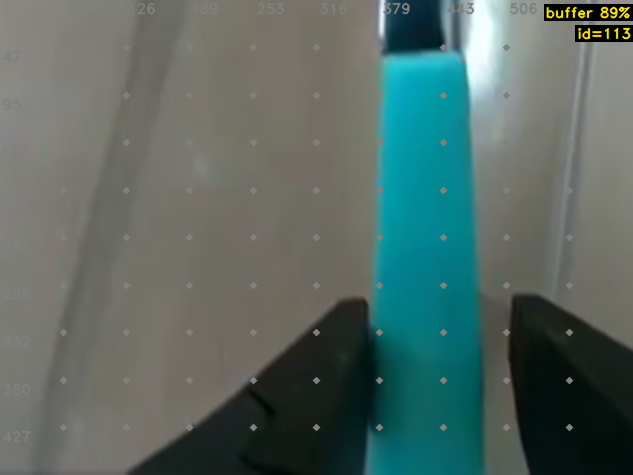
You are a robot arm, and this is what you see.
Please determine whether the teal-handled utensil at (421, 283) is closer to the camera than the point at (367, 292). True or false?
true
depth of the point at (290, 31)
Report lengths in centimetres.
approx. 11.0 centimetres
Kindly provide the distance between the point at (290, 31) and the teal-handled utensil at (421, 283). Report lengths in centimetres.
approx. 4.5 centimetres
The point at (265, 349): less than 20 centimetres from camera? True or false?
true
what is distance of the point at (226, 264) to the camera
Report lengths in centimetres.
approx. 11.7 centimetres
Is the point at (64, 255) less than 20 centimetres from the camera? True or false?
true
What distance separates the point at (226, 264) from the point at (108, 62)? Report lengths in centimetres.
approx. 3.6 centimetres
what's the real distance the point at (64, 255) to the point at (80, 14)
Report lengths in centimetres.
approx. 3.7 centimetres
